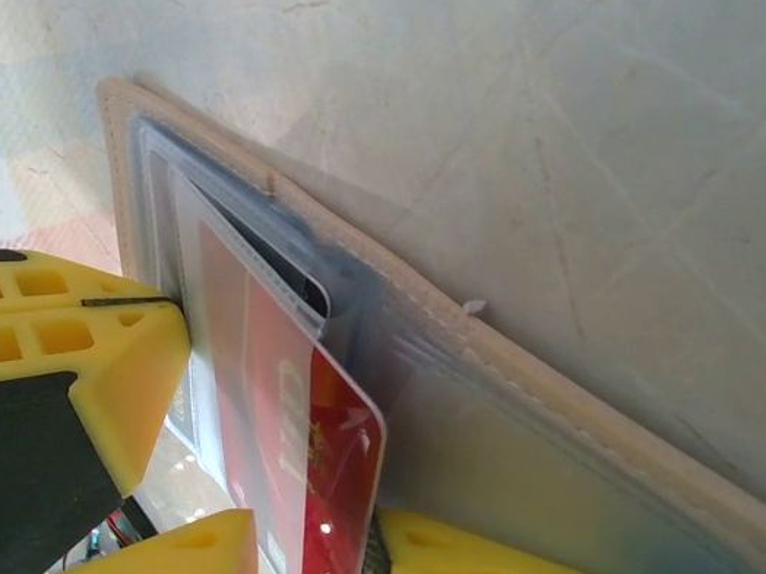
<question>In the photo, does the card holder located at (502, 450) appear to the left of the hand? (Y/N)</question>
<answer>N</answer>
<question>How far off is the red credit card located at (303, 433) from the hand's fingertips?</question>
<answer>1.7 centimeters</answer>
